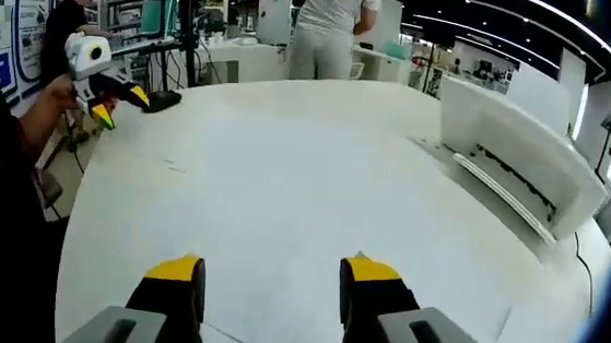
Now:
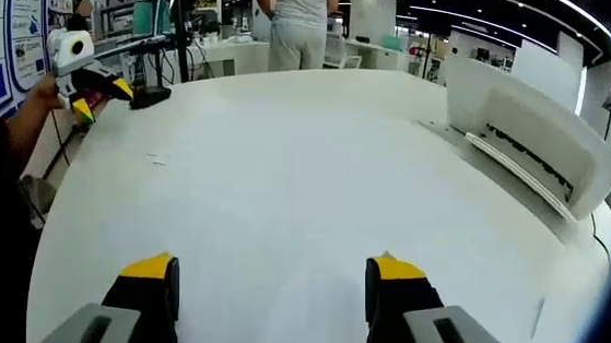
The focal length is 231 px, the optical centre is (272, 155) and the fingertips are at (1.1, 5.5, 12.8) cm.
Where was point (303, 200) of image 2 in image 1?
[303, 209]
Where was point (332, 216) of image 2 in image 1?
[326, 225]
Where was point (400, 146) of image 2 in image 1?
[391, 163]
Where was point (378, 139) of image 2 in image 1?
[372, 155]
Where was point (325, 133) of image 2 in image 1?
[325, 148]
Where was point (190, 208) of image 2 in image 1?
[206, 212]
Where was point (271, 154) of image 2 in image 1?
[278, 166]
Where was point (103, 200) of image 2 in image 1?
[124, 203]
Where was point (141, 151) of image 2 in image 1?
[158, 156]
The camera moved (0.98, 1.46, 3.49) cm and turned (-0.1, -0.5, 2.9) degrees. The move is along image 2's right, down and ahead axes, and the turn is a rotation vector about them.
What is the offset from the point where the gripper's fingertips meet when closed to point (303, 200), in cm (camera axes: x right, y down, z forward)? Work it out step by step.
In image 1: (303, 209)
Lens distortion: small
With the camera's turn undone = (303, 209) rotated by (0.1, 0.5, -2.9) degrees = (308, 207)
Disparity in y = 207 - 200 = 7 px, too small to triangulate
Depth: about 19.4 cm
Right of the camera = (x - centre x) * depth / focal length = (303 - 272) * 19.4 / 231 = 2.6 cm
Down from the camera = (y - centre y) * depth / focal length = (200 - 155) * 19.4 / 231 = 3.8 cm
From the fingertips = (right, down, depth) - fingertips = (2.6, 3.8, 19.4) - (1.1, 5.5, 12.8) = (1.5, -1.7, 6.6) cm
Is that point where the fingertips would close? no
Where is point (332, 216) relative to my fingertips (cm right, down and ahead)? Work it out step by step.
In image 1: (326, 225)
Lens distortion: small
With the camera's turn undone = (326, 225) rotated by (0.1, 0.5, -2.9) degrees = (332, 222)
Disparity in y = 222 - 216 = 6 px, too small to triangulate
Depth: about 17.7 cm
Right of the camera: about 4.9 cm
Down from the camera: about 4.9 cm
From the fingertips = (right, down, depth) - fingertips = (4.9, 4.9, 17.7) - (1.1, 5.5, 12.8) = (3.8, -0.6, 4.9) cm
Is that point where the fingertips would close? no
